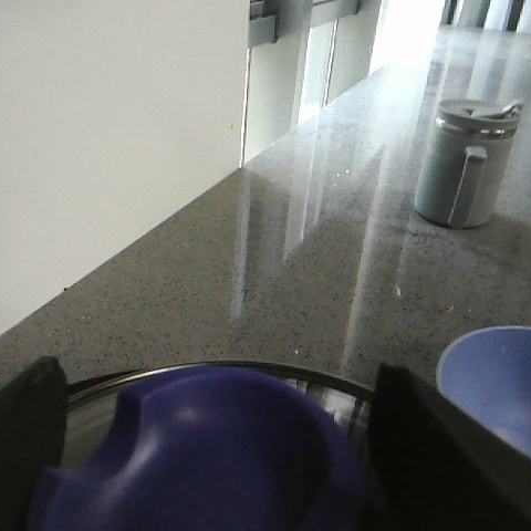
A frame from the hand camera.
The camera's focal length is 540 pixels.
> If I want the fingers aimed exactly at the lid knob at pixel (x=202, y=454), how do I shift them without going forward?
Left: 0.4 centimeters, down: 0.7 centimeters.
